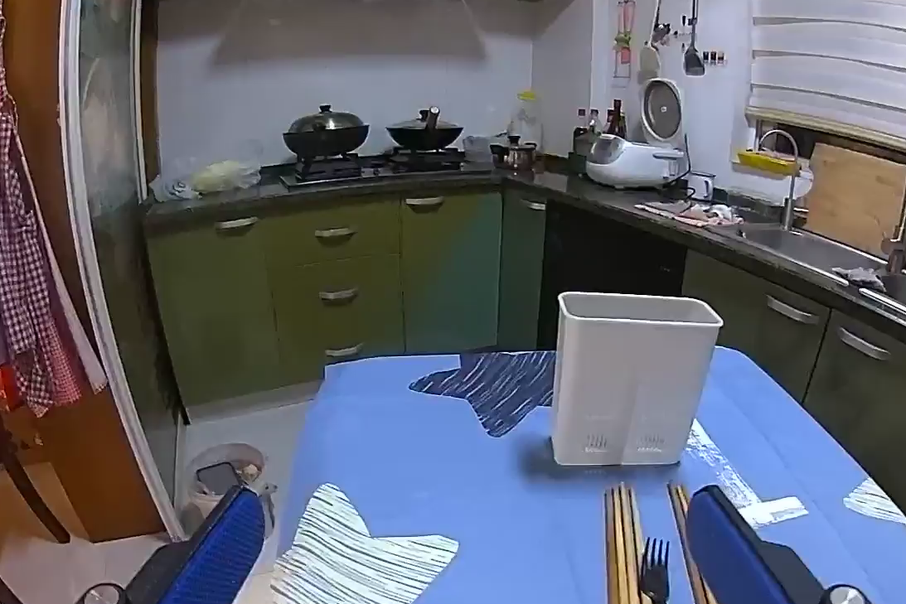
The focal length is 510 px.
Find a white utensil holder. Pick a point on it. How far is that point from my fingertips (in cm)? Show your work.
Where the fingertips would meet: at (471, 483), depth ≈ 13.1 cm
White utensil holder: at (632, 355), depth ≈ 42.4 cm
Forward = object depth - fingertip depth = 42.4 - 13.1 = 29.3 cm
Right of the fingertips ≈ 13.7 cm
Down from the fingertips ≈ -3.0 cm
Straight-line distance = √(forward² + right² + down²) = √(29.3² + 13.7² + (-3.0)²) = 32.5 cm
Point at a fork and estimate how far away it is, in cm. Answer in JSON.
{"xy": [654, 580], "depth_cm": 34.9}
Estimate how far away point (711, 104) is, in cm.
150.6
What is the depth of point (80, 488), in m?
1.034
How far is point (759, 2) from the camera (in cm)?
125.2
